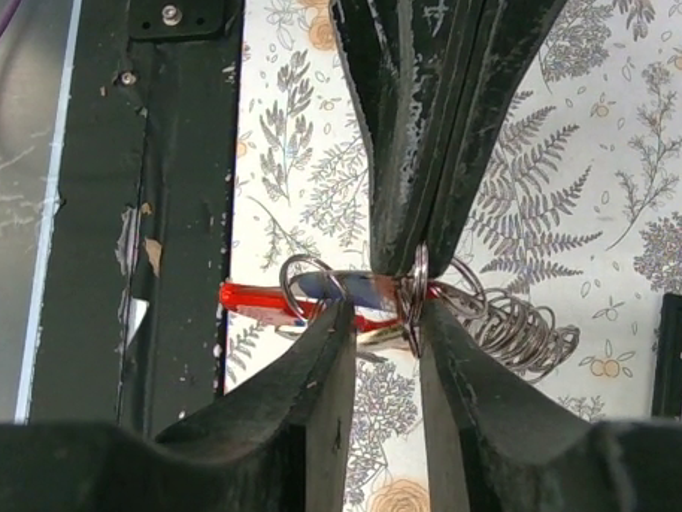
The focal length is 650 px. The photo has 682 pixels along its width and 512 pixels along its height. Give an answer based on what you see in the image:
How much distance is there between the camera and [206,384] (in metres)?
0.402

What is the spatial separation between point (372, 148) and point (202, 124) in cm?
32.0

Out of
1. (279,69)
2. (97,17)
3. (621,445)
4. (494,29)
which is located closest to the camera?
(621,445)

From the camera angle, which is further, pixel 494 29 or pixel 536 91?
pixel 536 91

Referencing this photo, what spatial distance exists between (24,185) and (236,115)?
15.3cm

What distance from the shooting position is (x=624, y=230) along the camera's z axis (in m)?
0.381

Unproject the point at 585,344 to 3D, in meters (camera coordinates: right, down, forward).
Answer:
(0.144, 0.052, 0.370)

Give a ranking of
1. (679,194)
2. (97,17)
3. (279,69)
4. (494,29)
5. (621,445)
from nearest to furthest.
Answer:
(621,445) < (494,29) < (679,194) < (279,69) < (97,17)

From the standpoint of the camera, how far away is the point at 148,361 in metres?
0.412

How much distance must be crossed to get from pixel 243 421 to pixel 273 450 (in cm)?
1.4

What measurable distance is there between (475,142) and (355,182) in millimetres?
296

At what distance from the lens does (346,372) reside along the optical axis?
0.131 metres

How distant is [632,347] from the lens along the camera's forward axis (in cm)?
36.5

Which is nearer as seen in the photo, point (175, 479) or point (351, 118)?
point (175, 479)

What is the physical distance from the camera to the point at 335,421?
0.363ft

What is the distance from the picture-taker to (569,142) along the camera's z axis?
399 mm

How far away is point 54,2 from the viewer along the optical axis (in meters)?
0.488

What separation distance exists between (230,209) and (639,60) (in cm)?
28.5

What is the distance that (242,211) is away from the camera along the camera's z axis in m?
0.426

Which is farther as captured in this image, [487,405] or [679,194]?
[679,194]

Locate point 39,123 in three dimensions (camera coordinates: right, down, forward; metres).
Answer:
(-0.211, -0.094, 0.464)

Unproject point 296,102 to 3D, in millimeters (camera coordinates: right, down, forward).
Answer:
(-30, -104, 438)

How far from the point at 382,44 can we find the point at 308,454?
10.2 centimetres
